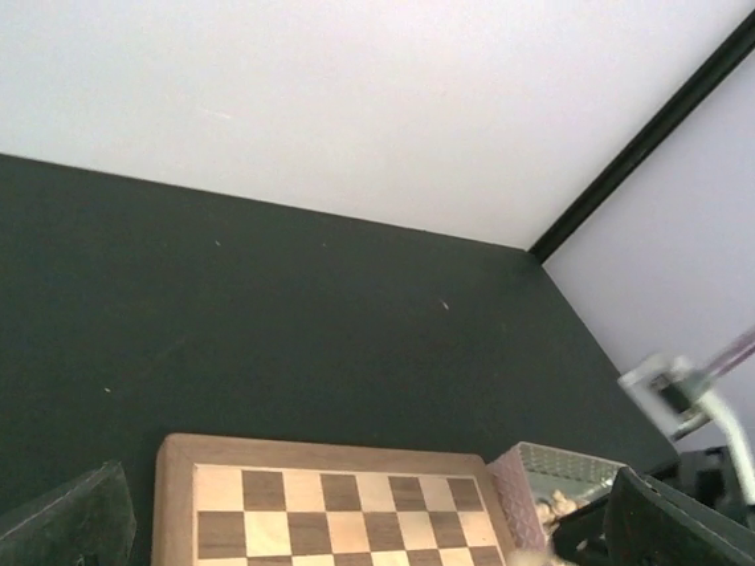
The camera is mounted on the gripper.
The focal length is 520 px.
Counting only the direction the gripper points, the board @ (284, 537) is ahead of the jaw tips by 17.7 centimetres.
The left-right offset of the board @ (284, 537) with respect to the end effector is 5.9 centimetres left.
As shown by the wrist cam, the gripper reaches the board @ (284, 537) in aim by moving down.
